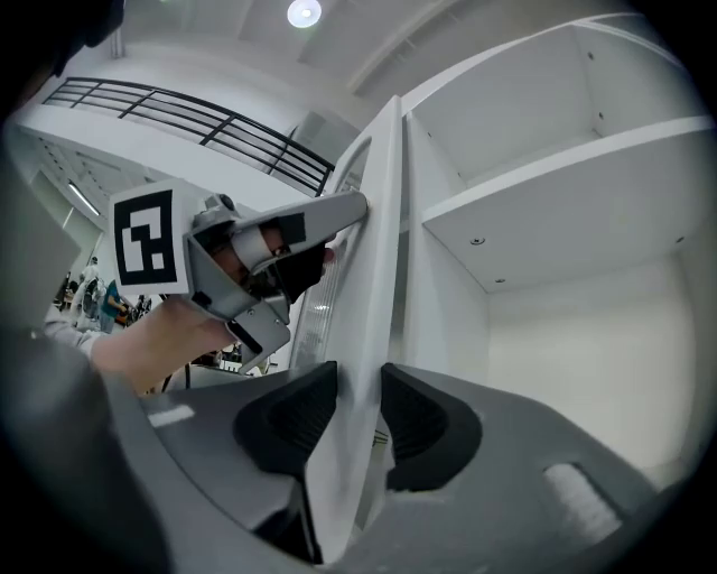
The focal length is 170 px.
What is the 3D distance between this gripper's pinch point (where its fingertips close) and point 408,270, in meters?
0.083

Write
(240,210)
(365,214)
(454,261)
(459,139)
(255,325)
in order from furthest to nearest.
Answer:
(240,210), (459,139), (454,261), (365,214), (255,325)

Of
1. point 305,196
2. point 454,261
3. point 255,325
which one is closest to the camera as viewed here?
point 255,325

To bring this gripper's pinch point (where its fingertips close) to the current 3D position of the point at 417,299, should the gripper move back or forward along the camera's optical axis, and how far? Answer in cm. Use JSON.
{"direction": "forward", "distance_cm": 2.2}

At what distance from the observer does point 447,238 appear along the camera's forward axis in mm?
151

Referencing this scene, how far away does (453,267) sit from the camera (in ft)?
0.561

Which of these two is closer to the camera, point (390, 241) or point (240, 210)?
point (390, 241)

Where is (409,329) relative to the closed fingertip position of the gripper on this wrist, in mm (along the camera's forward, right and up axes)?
(8, 42, 22)

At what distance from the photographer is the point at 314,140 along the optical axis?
99.24 inches

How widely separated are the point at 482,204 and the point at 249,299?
0.180 m

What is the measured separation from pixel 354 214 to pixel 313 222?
3.5 cm

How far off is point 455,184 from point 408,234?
237mm

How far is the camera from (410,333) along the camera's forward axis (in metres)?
0.117

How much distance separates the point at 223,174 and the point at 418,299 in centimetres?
189.3

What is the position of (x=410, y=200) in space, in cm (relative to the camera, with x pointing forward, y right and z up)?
(14.7, 4.8, 8.1)

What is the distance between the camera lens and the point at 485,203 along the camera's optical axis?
0.344 feet

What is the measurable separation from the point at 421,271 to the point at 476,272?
0.426 ft

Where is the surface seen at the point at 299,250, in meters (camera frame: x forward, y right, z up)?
(0.111, -0.041, 0.024)

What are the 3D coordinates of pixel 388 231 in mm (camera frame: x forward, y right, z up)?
(119, 21, 39)

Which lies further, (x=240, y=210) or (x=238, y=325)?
(x=240, y=210)

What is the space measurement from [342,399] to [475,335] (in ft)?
0.638

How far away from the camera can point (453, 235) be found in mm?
147

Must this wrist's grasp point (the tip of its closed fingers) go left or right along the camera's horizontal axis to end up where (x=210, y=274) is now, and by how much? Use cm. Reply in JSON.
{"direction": "left", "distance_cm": 7.6}

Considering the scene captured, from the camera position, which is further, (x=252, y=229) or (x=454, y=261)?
(x=454, y=261)

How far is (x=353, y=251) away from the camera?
136 mm

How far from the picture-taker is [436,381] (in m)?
0.064

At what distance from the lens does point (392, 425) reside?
77mm
